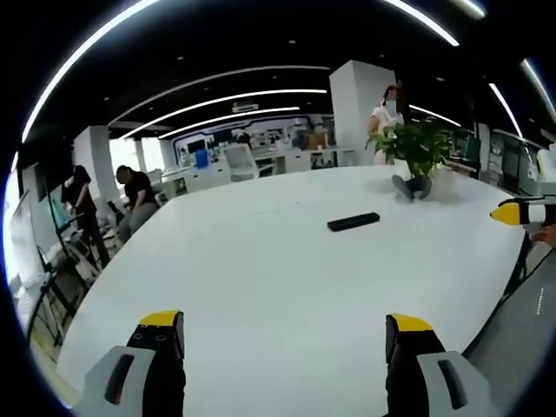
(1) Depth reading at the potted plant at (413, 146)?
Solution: 54.2 cm
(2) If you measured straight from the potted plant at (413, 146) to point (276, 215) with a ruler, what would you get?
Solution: 58.8 cm
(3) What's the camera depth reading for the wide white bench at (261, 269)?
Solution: 34.0 cm
